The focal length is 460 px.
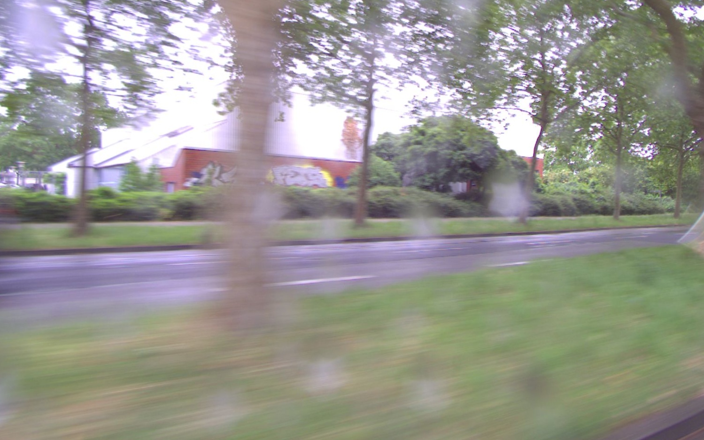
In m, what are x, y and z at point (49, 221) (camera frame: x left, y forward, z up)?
(4.56, 7.20, -0.02)

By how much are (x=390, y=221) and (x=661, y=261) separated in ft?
46.5

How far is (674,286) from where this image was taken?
573 cm

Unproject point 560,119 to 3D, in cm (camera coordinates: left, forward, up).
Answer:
(-1392, 2992, 642)

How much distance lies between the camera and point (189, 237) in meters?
14.6

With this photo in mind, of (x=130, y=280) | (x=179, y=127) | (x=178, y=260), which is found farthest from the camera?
(x=179, y=127)

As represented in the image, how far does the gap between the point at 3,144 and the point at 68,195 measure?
248ft

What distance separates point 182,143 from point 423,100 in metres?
14.7

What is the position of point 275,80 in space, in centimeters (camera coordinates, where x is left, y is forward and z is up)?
(63, 380, 111)

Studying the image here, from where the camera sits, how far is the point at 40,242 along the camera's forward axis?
7114 millimetres

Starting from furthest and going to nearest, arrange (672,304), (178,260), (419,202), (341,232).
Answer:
(419,202) > (341,232) > (178,260) > (672,304)

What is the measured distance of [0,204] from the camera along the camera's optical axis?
6844 mm

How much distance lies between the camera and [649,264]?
27.8 feet

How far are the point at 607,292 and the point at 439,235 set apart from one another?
13.0 meters

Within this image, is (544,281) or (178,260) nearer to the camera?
(544,281)

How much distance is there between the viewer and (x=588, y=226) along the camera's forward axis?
25666mm

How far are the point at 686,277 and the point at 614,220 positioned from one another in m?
24.0

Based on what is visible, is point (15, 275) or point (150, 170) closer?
point (15, 275)

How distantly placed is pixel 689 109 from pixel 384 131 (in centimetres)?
3127

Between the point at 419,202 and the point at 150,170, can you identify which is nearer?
the point at 150,170

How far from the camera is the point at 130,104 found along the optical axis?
66.6 ft

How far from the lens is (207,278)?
26.7 ft

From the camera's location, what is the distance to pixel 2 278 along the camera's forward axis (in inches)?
272
